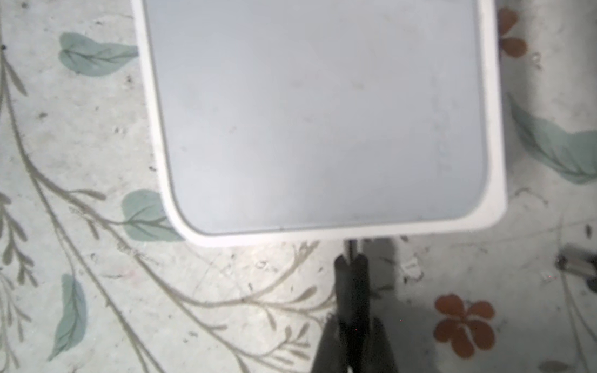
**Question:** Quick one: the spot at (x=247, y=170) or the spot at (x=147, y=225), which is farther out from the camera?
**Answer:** spot at (x=147, y=225)

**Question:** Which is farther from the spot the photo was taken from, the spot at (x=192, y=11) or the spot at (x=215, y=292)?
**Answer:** spot at (x=215, y=292)

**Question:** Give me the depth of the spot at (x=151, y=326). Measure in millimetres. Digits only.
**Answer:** 120

